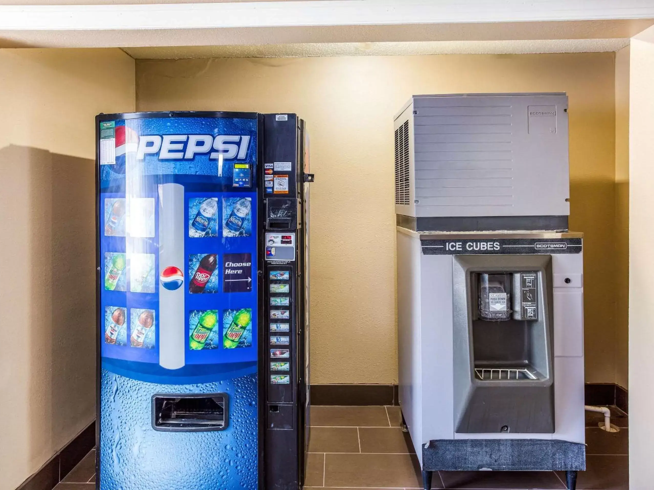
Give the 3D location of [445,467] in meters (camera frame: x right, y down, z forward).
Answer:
(0.51, 0.96, 2.38)

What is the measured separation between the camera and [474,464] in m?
2.38

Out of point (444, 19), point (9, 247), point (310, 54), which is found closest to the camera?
point (444, 19)

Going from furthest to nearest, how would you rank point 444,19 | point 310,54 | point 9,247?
point 310,54 > point 9,247 > point 444,19

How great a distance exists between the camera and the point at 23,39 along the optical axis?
6.47ft

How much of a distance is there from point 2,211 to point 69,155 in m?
0.66

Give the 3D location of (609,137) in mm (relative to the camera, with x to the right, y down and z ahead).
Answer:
(1764, -670, 3463)

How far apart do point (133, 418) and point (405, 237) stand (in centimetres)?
151

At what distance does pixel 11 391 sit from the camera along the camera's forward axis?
2.22 metres

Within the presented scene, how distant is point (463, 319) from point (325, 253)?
1.36 m

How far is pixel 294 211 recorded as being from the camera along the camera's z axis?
229cm

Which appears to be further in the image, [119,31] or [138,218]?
[138,218]

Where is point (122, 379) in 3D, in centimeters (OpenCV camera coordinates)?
(-86, 57, 231)

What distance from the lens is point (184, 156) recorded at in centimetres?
220

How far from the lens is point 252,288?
2.28m

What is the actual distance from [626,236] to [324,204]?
72.1 inches

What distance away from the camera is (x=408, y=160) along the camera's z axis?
2.59 m

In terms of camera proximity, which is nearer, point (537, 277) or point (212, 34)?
point (212, 34)

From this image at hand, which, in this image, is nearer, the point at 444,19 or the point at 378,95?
the point at 444,19

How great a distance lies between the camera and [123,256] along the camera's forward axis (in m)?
2.26

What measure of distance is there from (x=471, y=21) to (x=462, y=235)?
880 millimetres

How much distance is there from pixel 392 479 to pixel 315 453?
0.48 m

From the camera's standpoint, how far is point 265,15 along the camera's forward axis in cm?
184
